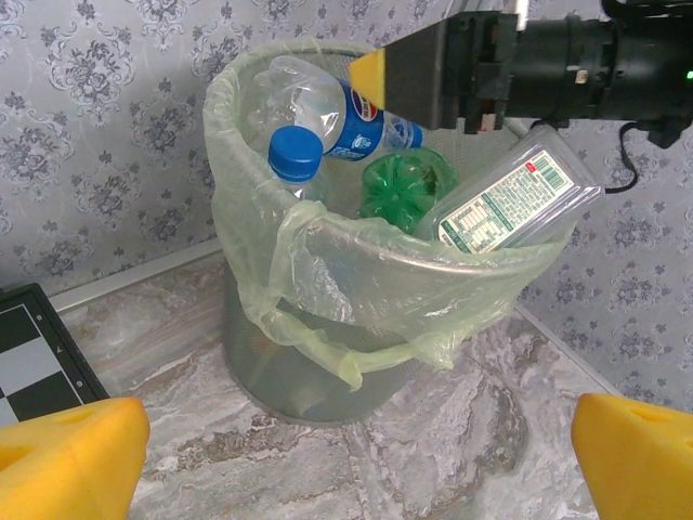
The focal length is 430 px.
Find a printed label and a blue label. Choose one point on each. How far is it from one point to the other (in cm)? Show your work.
Printed label: pixel (489, 219), depth ≈ 24.3 cm
Blue label: pixel (360, 140), depth ≈ 31.0 cm
Offset across the image ≈ 9.7 cm
Depth offset = 31.0 - 24.3 = 6.7 cm
Total distance = √(offset across the image² + depth offset²) = √(9.7² + 6.7²) = 11.8 cm
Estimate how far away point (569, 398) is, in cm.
55.3
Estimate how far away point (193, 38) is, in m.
0.375
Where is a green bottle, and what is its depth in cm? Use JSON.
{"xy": [405, 181], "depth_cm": 29.3}
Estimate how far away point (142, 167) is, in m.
0.431
